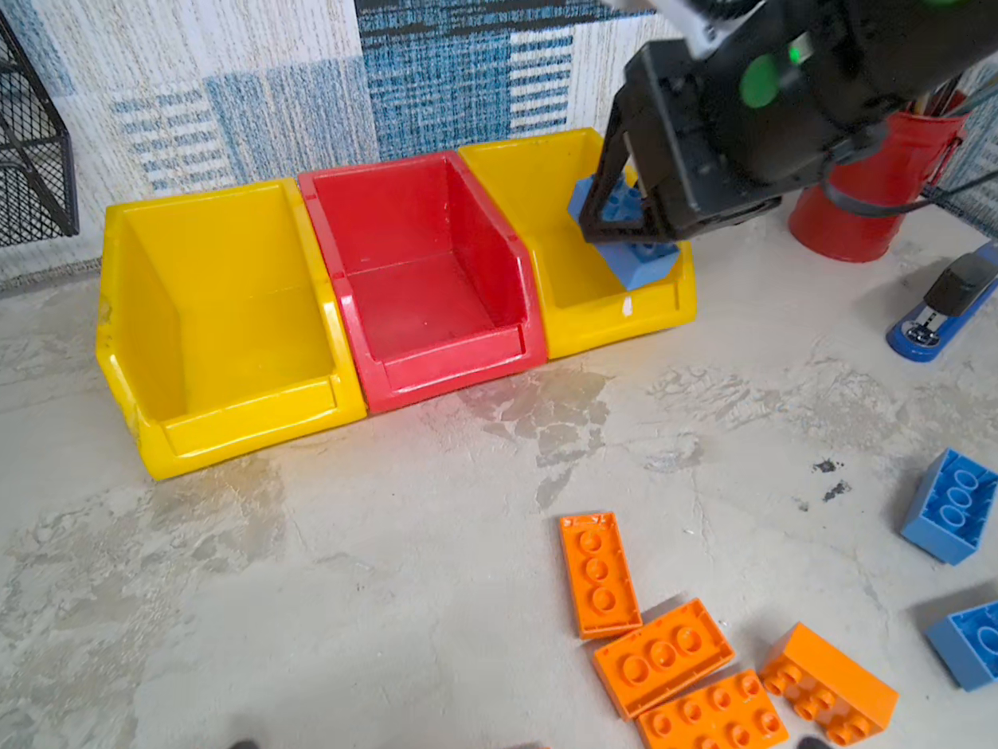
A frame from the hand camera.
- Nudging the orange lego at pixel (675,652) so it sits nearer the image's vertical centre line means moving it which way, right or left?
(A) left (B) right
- (A) left
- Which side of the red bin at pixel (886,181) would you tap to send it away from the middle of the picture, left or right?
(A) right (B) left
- (B) left
